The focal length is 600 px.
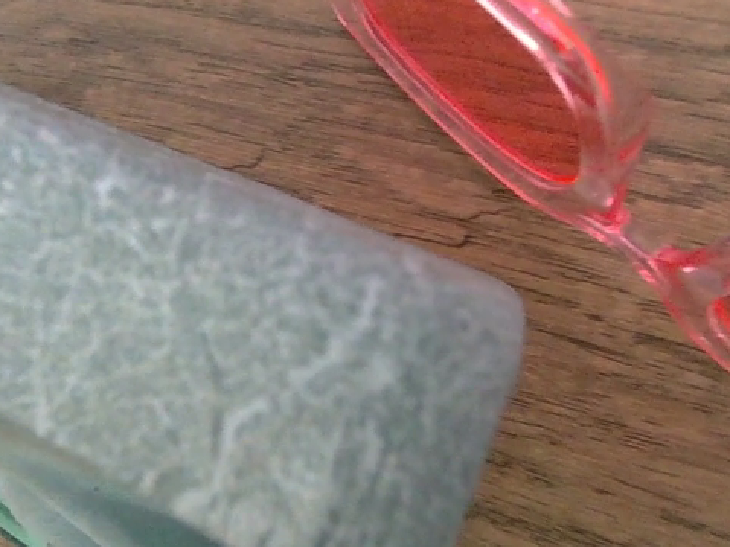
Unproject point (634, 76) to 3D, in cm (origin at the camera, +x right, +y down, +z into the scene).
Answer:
(4.7, -3.4, 10.7)

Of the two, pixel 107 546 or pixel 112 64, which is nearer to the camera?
pixel 107 546

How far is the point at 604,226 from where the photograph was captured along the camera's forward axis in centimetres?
9.2

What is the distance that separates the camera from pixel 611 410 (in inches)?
4.06

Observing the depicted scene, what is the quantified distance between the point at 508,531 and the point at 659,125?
7.6cm

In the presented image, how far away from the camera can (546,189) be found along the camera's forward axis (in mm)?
95

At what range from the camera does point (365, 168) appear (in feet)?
0.383

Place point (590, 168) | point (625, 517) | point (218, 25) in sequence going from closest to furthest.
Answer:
point (590, 168) < point (625, 517) < point (218, 25)

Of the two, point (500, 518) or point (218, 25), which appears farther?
point (218, 25)

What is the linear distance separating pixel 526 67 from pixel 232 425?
0.281 ft

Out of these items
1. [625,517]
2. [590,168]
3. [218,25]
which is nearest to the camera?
[590,168]

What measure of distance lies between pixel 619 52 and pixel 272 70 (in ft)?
0.214

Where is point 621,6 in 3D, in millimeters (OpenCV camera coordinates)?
(45, -47, 108)

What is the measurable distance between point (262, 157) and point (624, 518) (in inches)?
3.74

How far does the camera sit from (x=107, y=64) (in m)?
0.132

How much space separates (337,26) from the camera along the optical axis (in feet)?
0.394

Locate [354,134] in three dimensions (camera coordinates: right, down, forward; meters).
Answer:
(-0.002, -0.027, 0.118)

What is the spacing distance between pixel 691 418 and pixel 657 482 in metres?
0.012

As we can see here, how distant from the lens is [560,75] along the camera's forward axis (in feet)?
0.235

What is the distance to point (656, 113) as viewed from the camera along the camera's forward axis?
0.105 meters

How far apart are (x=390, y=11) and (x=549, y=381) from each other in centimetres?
7.6

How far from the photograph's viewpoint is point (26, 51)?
0.453ft

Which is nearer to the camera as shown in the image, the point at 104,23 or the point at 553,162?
the point at 553,162
